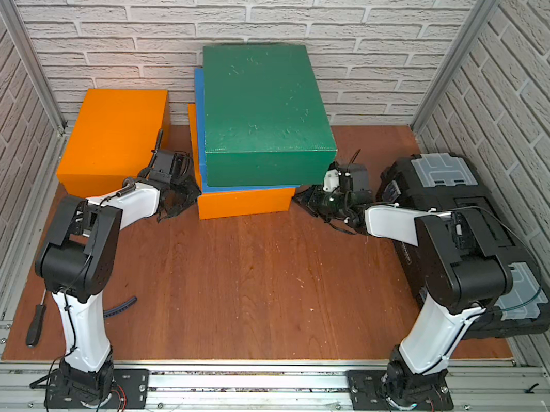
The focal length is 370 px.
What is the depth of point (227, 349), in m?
0.81
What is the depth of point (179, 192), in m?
0.87
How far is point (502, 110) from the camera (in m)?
0.90
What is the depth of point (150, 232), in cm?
98.6
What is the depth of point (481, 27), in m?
0.96
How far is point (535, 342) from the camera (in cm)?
80.5
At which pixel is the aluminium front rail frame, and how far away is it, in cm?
(230, 403), 74.9 cm
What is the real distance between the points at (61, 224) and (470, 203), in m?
0.84
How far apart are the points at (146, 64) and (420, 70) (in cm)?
81.7
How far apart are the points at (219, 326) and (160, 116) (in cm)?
59.2
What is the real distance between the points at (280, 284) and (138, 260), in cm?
35.5
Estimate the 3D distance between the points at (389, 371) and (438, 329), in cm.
17.9
